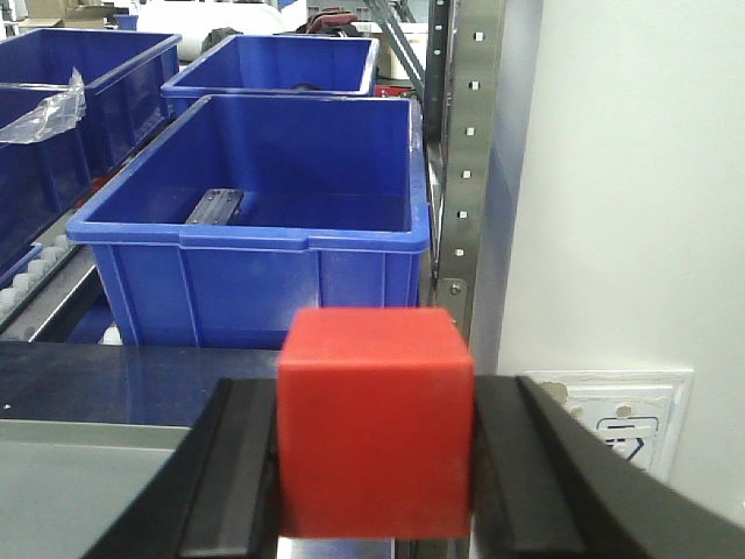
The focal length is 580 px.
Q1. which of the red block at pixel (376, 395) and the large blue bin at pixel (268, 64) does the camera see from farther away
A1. The large blue bin.

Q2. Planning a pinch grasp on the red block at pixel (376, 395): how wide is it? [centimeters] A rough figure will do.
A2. About 3 cm.

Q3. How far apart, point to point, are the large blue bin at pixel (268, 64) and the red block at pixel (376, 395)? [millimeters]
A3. About 1306 mm.

